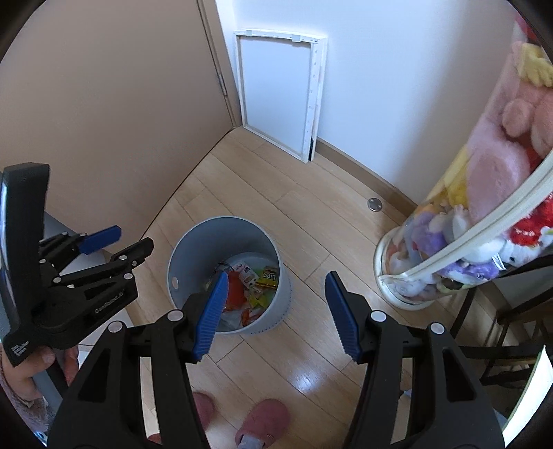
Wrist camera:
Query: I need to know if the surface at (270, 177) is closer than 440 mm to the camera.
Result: nope
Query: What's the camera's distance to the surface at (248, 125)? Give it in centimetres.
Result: 91.9 cm, roughly.
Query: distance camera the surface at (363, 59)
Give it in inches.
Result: Somewhere near 15.2 in.
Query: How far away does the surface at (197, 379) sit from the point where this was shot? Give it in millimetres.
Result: About 483 mm.
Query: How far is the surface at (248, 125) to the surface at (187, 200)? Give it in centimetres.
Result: Looks like 45.6 cm.
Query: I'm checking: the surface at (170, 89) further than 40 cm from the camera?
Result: yep
